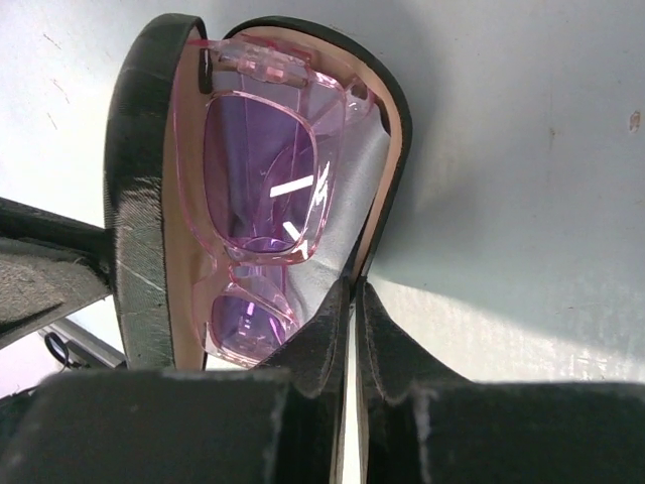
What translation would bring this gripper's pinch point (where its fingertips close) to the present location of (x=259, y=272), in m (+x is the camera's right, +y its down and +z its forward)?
(-0.033, -0.006, 0.010)

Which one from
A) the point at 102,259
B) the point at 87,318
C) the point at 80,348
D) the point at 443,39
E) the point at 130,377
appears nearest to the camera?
the point at 130,377

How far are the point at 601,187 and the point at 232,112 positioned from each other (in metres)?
0.103

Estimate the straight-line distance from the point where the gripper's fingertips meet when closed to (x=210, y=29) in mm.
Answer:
104

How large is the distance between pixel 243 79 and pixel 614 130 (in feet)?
0.319

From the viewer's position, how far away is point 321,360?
0.081m

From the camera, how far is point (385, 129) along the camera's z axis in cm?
12.4

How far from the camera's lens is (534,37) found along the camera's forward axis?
89 millimetres

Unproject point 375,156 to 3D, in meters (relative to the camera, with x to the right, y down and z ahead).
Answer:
(0.016, -0.025, 0.129)

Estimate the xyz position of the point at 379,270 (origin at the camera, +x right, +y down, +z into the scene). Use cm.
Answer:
(2.1, 1.0, 15.4)

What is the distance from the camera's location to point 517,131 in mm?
100

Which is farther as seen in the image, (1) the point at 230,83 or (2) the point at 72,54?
(2) the point at 72,54

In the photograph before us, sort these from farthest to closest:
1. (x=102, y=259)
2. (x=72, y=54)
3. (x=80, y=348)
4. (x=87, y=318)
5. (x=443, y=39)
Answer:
(x=80, y=348)
(x=87, y=318)
(x=72, y=54)
(x=102, y=259)
(x=443, y=39)

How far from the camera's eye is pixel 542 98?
9.3 cm

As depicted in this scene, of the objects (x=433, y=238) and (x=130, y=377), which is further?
(x=433, y=238)

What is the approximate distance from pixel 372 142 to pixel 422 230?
31mm

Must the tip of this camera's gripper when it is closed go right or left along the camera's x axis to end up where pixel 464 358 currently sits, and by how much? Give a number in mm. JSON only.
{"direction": "right", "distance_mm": 39}

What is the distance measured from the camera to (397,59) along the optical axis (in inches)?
4.43

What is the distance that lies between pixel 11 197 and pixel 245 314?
0.417 metres

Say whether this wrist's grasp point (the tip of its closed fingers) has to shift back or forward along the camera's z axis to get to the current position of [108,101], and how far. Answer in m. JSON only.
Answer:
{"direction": "forward", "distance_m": 0.081}

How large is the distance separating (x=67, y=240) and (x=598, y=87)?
138mm

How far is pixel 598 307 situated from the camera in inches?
4.18

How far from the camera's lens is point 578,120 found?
9.0cm

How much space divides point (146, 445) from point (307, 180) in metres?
0.115

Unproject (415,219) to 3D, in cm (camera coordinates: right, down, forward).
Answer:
(2.9, -0.7, 13.3)

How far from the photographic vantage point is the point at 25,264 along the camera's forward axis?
115 mm

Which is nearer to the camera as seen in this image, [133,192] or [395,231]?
[133,192]
